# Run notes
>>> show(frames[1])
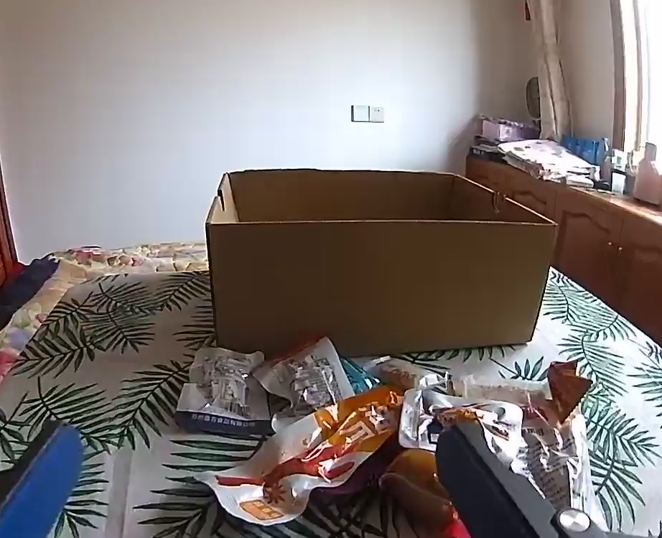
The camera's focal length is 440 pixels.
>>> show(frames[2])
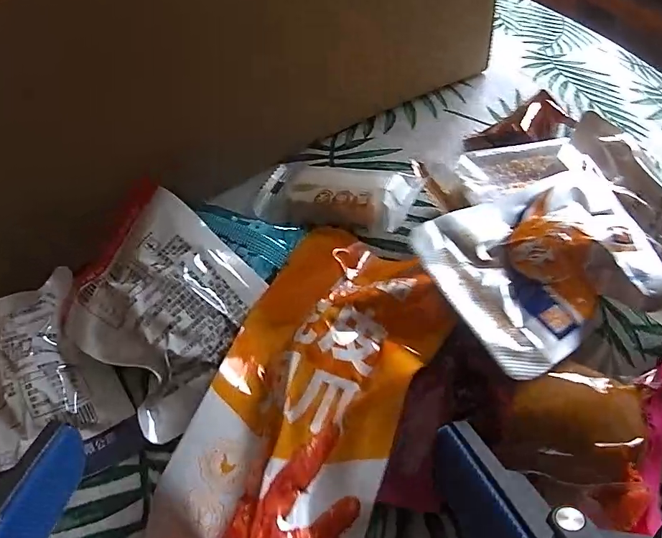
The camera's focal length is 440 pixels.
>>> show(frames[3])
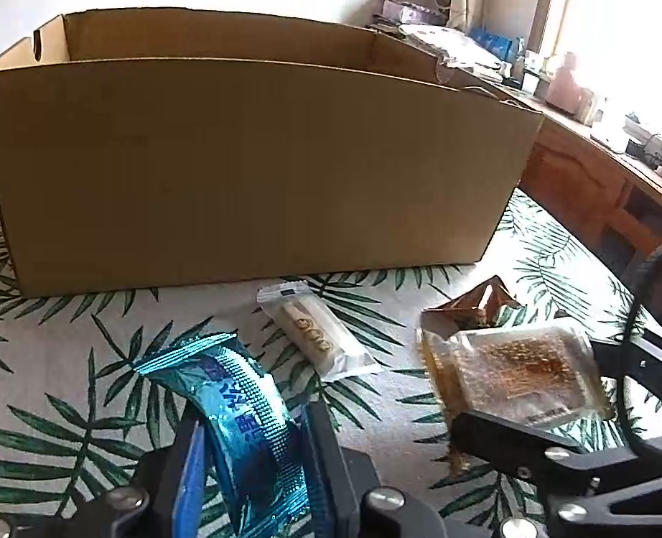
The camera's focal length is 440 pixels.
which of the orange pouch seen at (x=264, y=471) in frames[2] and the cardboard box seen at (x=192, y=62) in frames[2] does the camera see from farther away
In terms of distance to the camera, between the orange pouch seen at (x=264, y=471) in frames[2] and the cardboard box seen at (x=192, y=62) in frames[2] the larger belongs to the cardboard box.

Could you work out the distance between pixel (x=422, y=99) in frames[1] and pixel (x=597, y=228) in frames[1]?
Pixel (x=422, y=99) in frames[1] and pixel (x=597, y=228) in frames[1] sit about 1.1 metres from each other.

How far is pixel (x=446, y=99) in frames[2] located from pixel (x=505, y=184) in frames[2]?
The distance separating pixel (x=446, y=99) in frames[2] and pixel (x=505, y=184) in frames[2] is roughly 0.1 metres.

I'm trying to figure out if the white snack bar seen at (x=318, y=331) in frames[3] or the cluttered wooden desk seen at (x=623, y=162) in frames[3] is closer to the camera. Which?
Comparing the white snack bar seen at (x=318, y=331) in frames[3] and the cluttered wooden desk seen at (x=623, y=162) in frames[3], the smaller distance from the camera belongs to the white snack bar.

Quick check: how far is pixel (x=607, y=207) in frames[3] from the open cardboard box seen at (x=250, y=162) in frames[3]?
A string stretched from pixel (x=607, y=207) in frames[3] to the open cardboard box seen at (x=250, y=162) in frames[3] would measure 1.3 metres.

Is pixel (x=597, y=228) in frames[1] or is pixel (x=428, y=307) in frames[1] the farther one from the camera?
Between pixel (x=597, y=228) in frames[1] and pixel (x=428, y=307) in frames[1], the more distant from the lens is pixel (x=597, y=228) in frames[1].

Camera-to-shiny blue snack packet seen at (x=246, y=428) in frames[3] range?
The z-distance from the camera to the shiny blue snack packet seen at (x=246, y=428) in frames[3] is 0.1 metres.

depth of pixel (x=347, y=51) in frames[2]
The camera depth at pixel (x=347, y=51) in frames[2] is 0.2 metres.

